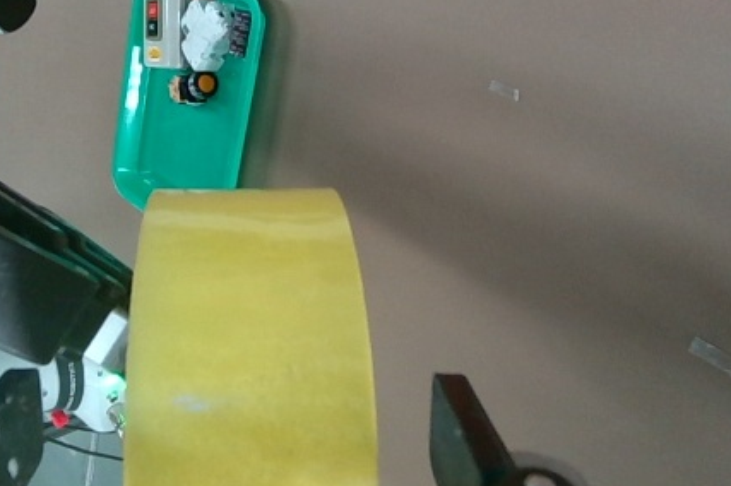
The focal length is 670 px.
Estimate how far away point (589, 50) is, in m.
0.500
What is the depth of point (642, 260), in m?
0.483
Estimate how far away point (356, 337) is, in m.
0.148
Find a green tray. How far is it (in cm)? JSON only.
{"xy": [173, 144], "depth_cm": 90.2}
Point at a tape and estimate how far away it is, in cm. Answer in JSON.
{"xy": [250, 447], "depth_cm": 13.9}
